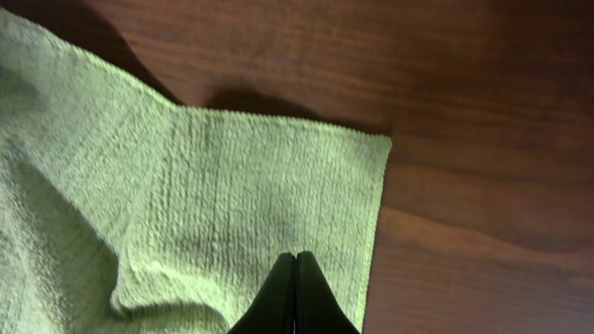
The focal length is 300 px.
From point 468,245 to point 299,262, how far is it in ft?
0.422

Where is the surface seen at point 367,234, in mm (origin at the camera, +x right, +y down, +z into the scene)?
(41, 39, 170)

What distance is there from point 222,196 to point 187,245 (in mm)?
31

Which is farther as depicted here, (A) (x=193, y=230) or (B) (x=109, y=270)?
(B) (x=109, y=270)

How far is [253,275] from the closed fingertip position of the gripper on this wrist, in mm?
78

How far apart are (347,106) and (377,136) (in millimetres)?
24

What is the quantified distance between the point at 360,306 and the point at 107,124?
7.21 inches

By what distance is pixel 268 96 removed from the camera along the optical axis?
17.1 cm

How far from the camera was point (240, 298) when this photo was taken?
165 mm

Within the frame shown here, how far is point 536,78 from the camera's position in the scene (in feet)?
0.518

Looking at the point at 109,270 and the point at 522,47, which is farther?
the point at 109,270

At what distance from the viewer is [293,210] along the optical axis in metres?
0.175

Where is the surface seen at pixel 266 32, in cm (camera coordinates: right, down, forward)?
(-1.5, -7.5, 16.8)

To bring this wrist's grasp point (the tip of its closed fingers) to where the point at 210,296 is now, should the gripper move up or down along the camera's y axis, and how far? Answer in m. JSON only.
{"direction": "down", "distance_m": 0.041}

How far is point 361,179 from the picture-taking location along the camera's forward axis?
169 mm

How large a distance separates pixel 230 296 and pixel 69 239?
0.104 metres

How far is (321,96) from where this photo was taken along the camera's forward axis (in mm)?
169

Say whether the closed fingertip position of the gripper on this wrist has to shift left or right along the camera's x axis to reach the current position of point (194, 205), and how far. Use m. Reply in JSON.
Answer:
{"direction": "left", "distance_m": 0.051}

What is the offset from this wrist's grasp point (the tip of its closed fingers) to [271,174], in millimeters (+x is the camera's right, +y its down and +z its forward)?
(-12, -30, 72)

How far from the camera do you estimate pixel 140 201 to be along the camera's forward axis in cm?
15.8

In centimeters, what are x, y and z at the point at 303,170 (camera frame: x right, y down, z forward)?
(0.5, 0.3, 17.1)

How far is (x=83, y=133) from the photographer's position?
0.177 metres

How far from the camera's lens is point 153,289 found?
16.9 centimetres

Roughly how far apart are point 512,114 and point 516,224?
61 mm
